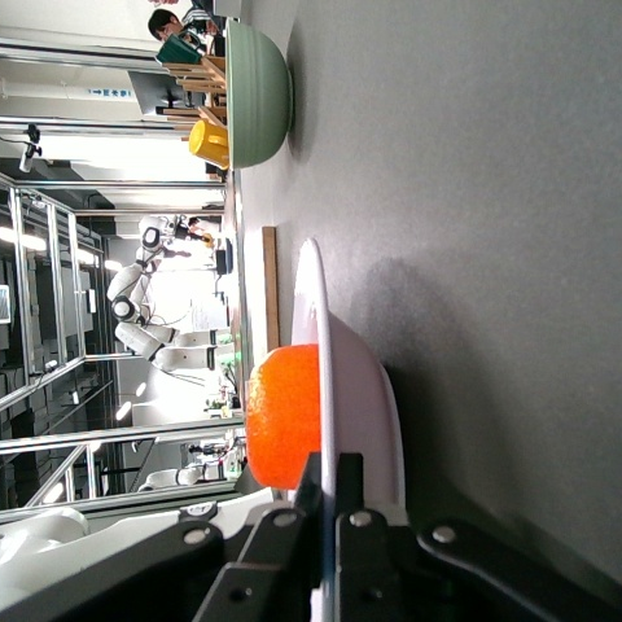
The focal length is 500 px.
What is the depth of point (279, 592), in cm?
9.4
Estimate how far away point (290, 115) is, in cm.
46.3
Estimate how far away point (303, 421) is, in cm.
20.2
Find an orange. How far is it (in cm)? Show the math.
Pixel: (283, 391)
Edge pixels: (282, 347), (282, 487)
Size in the image = 487 - 347 = 140 px
Real size ~ 6.0 cm
Depth = focal length * real size / size in the image = 500 * 6.0 / 140 = 21.4 cm
